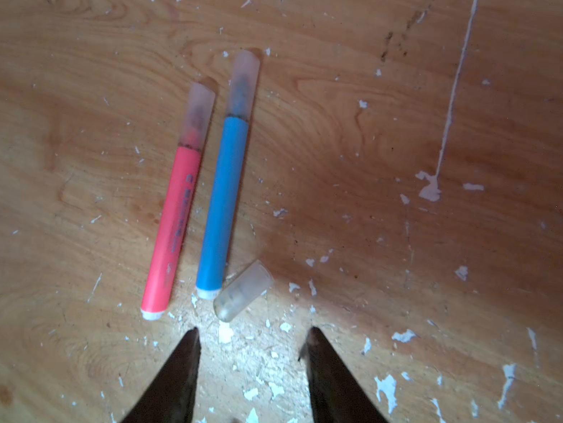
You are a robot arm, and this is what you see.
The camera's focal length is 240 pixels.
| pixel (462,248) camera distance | 0.144 m |
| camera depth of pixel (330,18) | 0.144 m |
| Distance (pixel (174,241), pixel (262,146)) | 0.076 m |
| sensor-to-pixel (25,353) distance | 0.155 m |
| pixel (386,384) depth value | 0.146 m |
